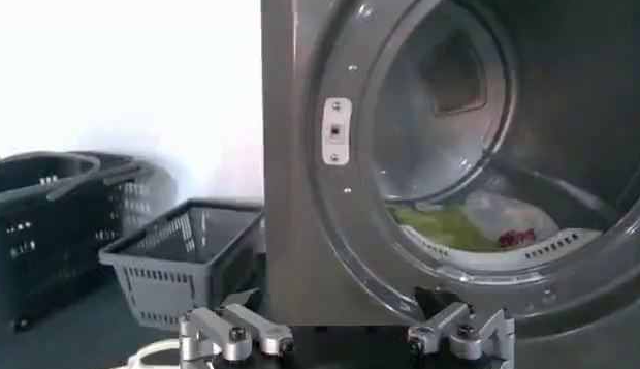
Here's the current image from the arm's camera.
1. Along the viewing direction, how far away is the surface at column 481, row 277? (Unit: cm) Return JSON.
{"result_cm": 6.9}
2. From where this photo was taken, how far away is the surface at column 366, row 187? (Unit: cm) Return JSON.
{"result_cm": 6.2}
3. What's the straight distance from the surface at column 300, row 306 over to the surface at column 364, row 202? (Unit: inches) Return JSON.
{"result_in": 0.9}
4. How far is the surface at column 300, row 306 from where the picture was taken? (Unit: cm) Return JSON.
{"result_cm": 6.6}
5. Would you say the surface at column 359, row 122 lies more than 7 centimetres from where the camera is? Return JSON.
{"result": false}
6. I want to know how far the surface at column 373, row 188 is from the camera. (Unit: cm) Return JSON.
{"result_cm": 6.2}
